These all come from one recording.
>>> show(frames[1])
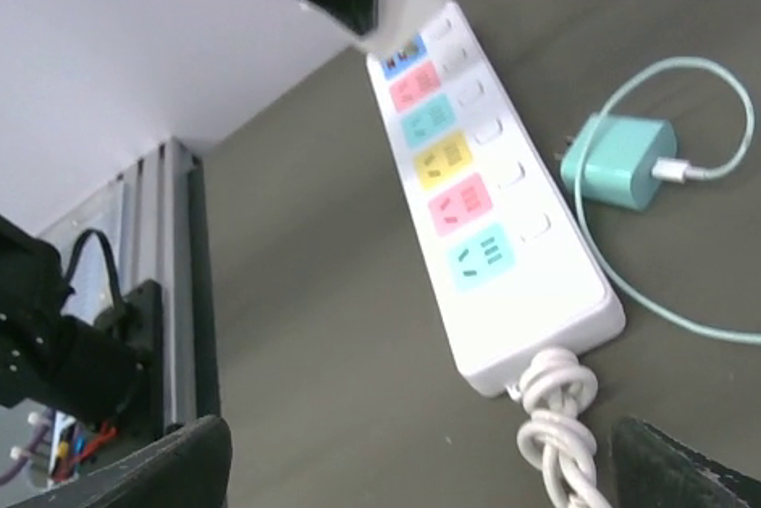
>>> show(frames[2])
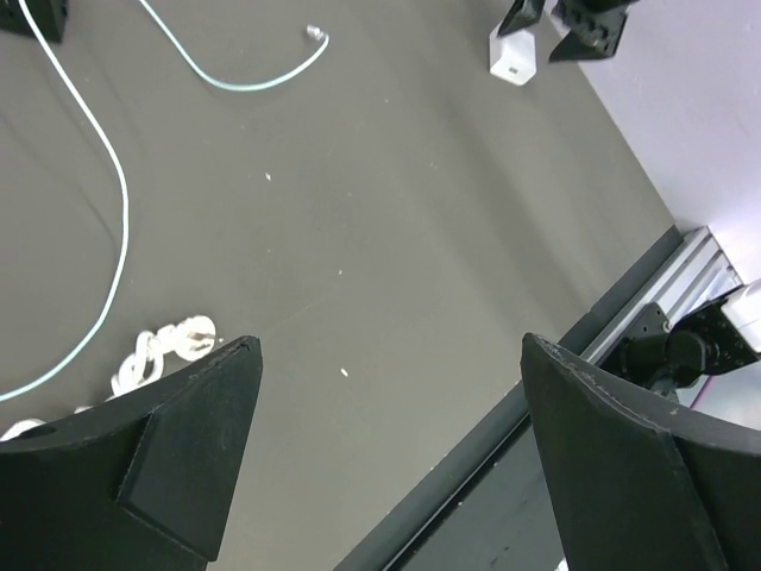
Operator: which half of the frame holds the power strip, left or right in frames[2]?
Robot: left
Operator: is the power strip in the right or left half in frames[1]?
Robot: right
